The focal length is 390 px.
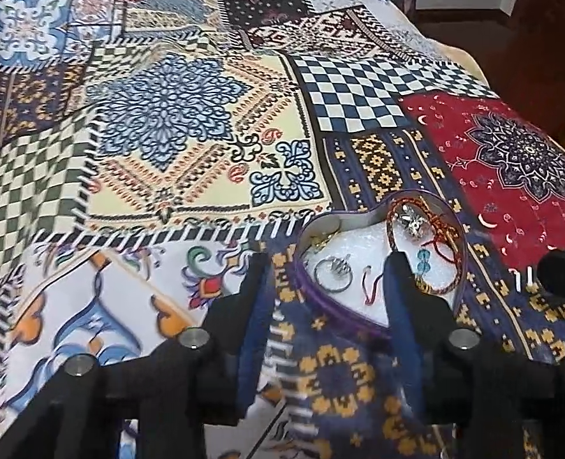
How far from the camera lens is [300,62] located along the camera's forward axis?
0.348 meters

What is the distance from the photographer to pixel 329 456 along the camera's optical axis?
172mm

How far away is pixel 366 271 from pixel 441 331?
14.0cm

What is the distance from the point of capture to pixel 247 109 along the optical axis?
0.298 meters

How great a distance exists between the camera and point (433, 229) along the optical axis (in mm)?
227

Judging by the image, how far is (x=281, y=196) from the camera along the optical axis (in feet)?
0.874

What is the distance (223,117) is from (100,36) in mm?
300

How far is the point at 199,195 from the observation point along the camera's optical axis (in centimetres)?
25.9

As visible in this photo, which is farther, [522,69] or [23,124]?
[522,69]

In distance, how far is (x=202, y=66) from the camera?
0.325m

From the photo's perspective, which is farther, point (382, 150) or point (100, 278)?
point (382, 150)

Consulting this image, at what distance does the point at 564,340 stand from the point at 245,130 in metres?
0.268

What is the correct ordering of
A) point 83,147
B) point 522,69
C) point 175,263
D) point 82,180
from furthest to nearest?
point 522,69, point 83,147, point 82,180, point 175,263

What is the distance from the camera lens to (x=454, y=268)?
0.206 metres

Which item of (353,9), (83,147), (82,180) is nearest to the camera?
(82,180)

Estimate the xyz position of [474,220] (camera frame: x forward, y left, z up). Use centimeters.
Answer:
(25.3, -13.4, 0.3)

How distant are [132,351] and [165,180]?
123 millimetres

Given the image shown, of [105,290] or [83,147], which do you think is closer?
[105,290]

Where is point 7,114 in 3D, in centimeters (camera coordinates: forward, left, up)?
(36.5, 33.0, 11.6)

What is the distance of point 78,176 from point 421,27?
1.826 m

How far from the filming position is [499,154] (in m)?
0.285

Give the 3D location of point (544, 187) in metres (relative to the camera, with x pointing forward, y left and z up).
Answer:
(0.263, -0.209, 0.027)

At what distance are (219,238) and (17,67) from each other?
0.393 metres
